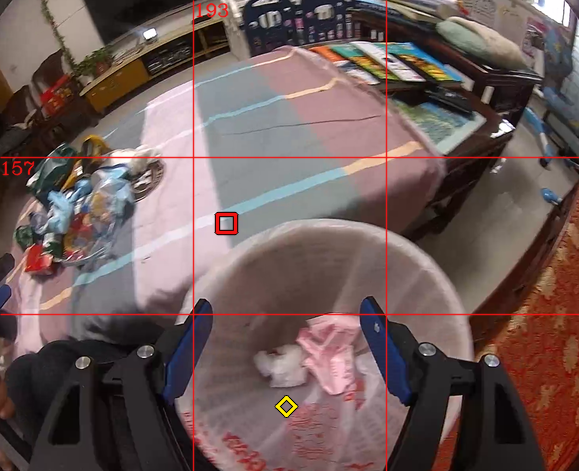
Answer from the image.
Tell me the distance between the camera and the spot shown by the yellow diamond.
0.282 m.
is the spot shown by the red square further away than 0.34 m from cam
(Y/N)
N.
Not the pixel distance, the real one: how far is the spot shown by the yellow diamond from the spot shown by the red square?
0.263 m.
